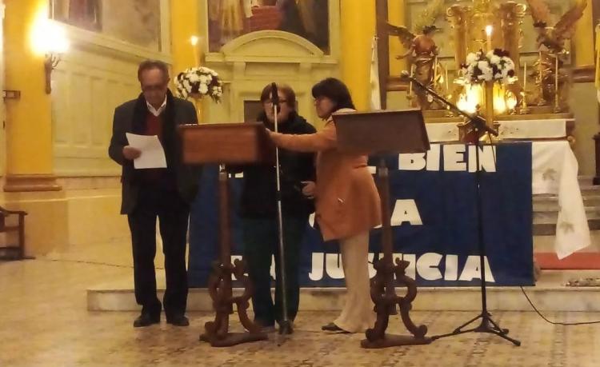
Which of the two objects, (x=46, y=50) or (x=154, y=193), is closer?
(x=154, y=193)

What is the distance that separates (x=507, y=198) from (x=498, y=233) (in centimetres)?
25

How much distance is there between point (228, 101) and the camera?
597 inches

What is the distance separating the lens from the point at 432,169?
19.5 ft

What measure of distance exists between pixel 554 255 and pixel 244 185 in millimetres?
3860

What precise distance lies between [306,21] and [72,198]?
6.18 m

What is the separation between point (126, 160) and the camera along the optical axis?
5223mm

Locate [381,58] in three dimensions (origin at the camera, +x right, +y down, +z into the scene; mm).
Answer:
(1266, -1946, 13375)

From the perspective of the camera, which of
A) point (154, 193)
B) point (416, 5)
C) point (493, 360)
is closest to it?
point (493, 360)

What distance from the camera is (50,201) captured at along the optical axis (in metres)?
10.4

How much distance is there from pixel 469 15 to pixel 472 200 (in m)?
5.84

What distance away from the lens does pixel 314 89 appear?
190 inches

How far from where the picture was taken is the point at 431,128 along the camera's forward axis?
10.9m

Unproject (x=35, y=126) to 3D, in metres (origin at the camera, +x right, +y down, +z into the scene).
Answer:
(-3.22, -0.69, 10.44)

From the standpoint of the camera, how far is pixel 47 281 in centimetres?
786

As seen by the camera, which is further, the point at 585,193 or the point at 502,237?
the point at 585,193

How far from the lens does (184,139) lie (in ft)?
15.4

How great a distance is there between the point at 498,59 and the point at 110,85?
6903 millimetres

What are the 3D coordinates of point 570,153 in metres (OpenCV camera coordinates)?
(1.98, -0.22, 6.26)

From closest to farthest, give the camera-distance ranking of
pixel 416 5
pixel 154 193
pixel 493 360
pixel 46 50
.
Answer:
pixel 493 360, pixel 154 193, pixel 46 50, pixel 416 5

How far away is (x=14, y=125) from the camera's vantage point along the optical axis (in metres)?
10.3

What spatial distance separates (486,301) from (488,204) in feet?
3.01

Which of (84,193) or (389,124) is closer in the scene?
(389,124)
